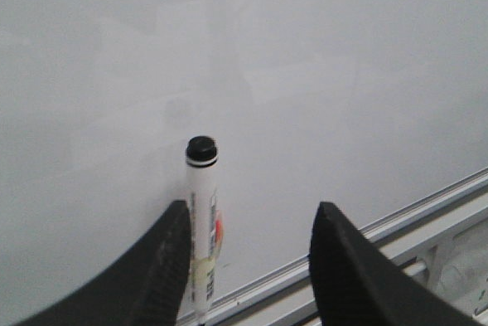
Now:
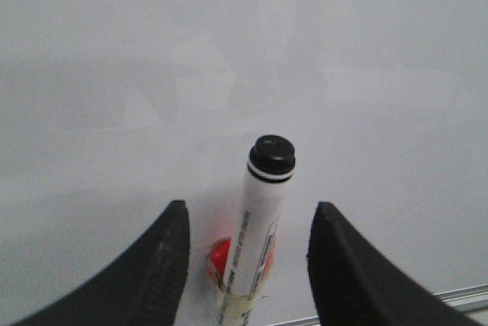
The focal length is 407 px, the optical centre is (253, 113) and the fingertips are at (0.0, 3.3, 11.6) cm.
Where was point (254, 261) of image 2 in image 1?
[206, 228]
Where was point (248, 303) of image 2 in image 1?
[209, 263]
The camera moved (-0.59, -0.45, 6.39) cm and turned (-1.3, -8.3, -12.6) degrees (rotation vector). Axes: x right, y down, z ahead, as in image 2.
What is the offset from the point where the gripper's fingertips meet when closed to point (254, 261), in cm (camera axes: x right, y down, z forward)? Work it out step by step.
In image 1: (206, 228)
Lens distortion: small
Corrected for the turn = (206, 228) rotated by (1.3, 8.3, 12.6) degrees = (242, 211)
Shift in y = 211 - 261 = -50 px
Pixels from centre = 211 - 113 = 98 px
Depth = (focal length · move down - pixels from centre · move ahead) / shift = (407 · (-0.45) - 98 · 6.39) / (-50) = (-183.15 - 626.22) / (-50) = -809.37 / (-50) = 16.2 cm
Right of the camera = (x - centre x) · depth / focal length = (254 - 253) · 16.2 / 407 = 0.0 cm
Down from the camera = (y - centre y) · depth / focal length = (261 - 113) · 16.2 / 407 = 5.9 cm
From the fingertips = (right, down, depth) - fingertips = (0.0, 5.9, 16.2) - (0.0, 3.3, 11.6) = (0.0, 2.6, 4.6) cm
Would the fingertips close on that exact spot? no
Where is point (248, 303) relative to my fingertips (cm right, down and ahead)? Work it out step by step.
In image 1: (209, 263)
Lens distortion: small
Corrected for the turn = (209, 263) rotated by (1.3, 8.3, 12.6) degrees = (238, 245)
Shift in y = 245 - 303 = -58 px
Pixels from centre = 245 - 113 = 132 px
Depth = (focal length · move down - pixels from centre · move ahead) / shift = (407 · (-0.45) - 132 · 6.39) / (-58) = (-183.15 - 843.48) / (-58) = -1026.63 / (-58) = 17.7 cm
Right of the camera = (x - centre x) · depth / focal length = (248 - 253) · 17.7 / 407 = -0.2 cm
Down from the camera = (y - centre y) · depth / focal length = (303 - 113) · 17.7 / 407 = 8.3 cm
From the fingertips = (right, down, depth) - fingertips = (-0.2, 8.3, 17.7) - (0.0, 3.3, 11.6) = (-0.2, 5.0, 6.1) cm
Would the fingertips close on that exact spot? no
